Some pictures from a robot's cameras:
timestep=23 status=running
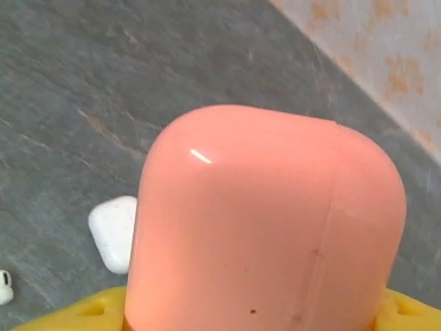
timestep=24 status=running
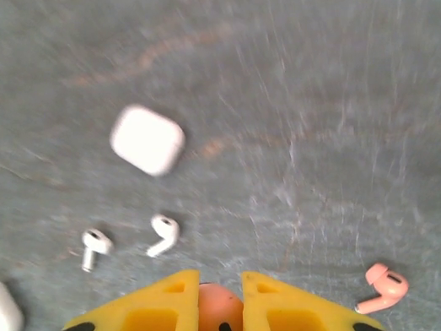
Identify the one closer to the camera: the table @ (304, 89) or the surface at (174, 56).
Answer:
table @ (304, 89)
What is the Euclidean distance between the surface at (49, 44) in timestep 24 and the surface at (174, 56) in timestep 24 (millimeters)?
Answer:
163
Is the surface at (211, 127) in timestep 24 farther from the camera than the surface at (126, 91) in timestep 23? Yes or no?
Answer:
No.
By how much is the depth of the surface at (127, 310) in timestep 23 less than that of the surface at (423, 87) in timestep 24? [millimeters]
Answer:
129
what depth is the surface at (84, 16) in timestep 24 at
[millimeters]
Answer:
345
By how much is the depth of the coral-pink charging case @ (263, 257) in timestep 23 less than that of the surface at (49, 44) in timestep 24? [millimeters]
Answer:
288
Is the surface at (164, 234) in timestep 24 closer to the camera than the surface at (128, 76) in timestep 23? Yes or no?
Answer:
Yes.
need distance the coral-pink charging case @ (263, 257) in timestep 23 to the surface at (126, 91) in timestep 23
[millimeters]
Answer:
404
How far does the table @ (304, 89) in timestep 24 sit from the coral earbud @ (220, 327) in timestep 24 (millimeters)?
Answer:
192
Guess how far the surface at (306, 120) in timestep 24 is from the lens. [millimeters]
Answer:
232
